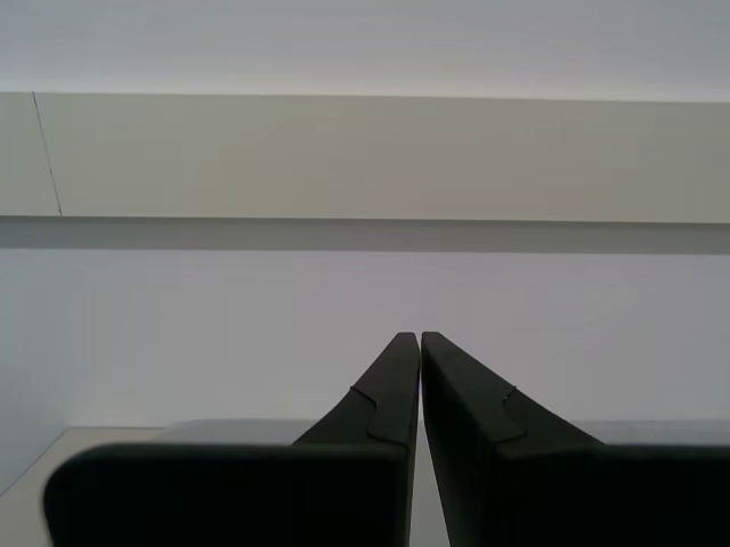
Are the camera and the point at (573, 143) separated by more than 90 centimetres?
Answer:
Nope
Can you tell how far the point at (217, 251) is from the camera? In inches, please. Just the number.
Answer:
21
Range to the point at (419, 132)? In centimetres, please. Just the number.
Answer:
45
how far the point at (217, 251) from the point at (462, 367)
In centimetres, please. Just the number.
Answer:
50
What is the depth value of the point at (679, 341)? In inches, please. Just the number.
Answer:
23
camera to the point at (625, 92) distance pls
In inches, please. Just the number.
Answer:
18
